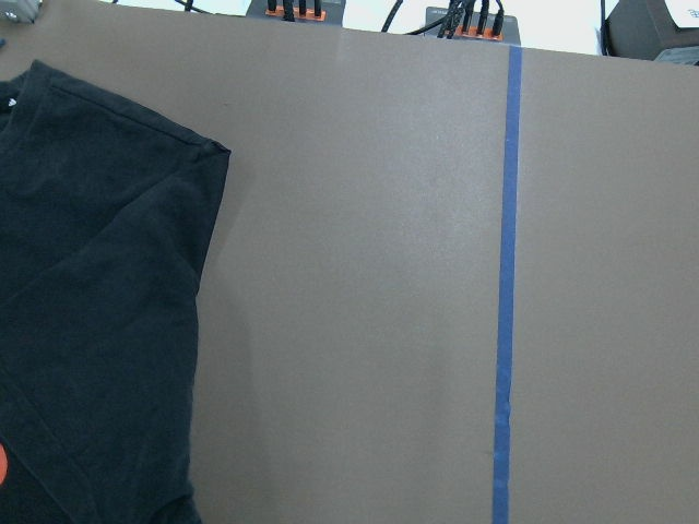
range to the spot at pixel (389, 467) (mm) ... 318
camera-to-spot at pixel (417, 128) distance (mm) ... 388
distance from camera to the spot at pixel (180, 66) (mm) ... 410
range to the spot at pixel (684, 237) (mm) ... 358
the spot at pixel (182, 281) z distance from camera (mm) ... 348
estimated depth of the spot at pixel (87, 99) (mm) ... 395
